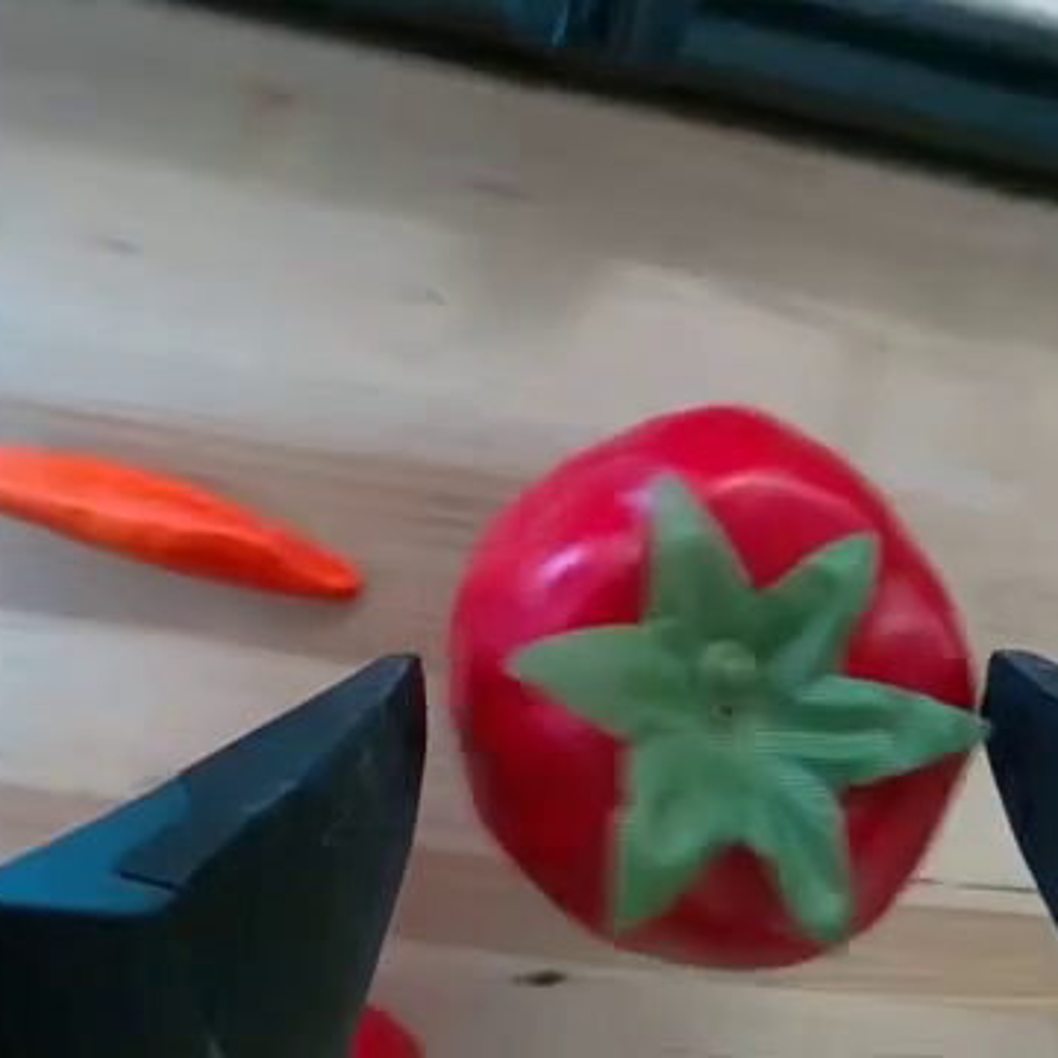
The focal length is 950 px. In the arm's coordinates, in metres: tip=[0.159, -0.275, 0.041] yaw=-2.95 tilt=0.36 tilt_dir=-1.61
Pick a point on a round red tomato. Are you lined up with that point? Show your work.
Round red tomato: at (721, 730)
Where the gripper would land: (726, 694)
Error right in the picture ≈ -0.004 m
Error up in the picture ≈ -0.001 m
Picture right, in the arm's axes = (cos(yaw), sin(yaw)) = (cos(-2.95), sin(-2.95)) = (-0.982, -0.190)
Picture up, in the arm's axes = (-sin(yaw), cos(yaw)) = (0.190, -0.982)
Move = error right × picture right + error up × picture up = -0.004 × (-0.982, -0.190) + (-0.001) × (0.190, -0.982) = (0.004, 0.002) m
New position = tip + move = (0.159, -0.275) + (0.004, 0.002) = (0.163, -0.273) m
Length of the move = √(0.004² + 0.002²) = 0.004 m
Lined up (within 0.02 m)? 0.004 < 0.02, so yes
